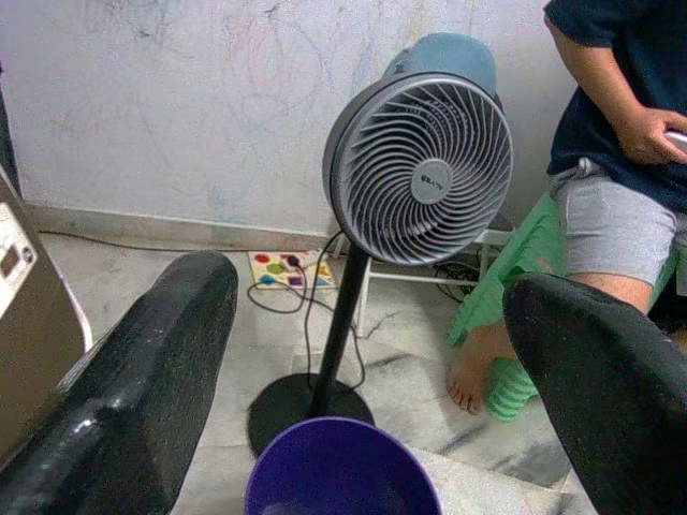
<question>Tell me which of pixel [16, 344] and pixel [404, 255] sits nearer to the lens.</question>
<answer>Pixel [16, 344]</answer>
<question>how far away is pixel [283, 68] from the camera in this shot
Measure in cm.</question>
<answer>121.0 cm</answer>
<question>What depth would a depth sensor at the camera report for pixel [12, 144]? Measure in cm.</question>
<answer>116.3 cm</answer>
<question>Give the depth of pixel [438, 49] relative to the camera. Measure in cm.</question>
<answer>120.3 cm</answer>
<question>Checking: how far is pixel [136, 348] from my camera right now? Measure in cm.</question>
<answer>6.1 cm</answer>
<question>how far is pixel [283, 68] from pixel [297, 56] in real life
Measure in cm.</question>
<answer>5.0 cm</answer>
<question>What distance separates pixel [297, 56] from the camera? Measure in cm.</question>
<answer>120.1 cm</answer>
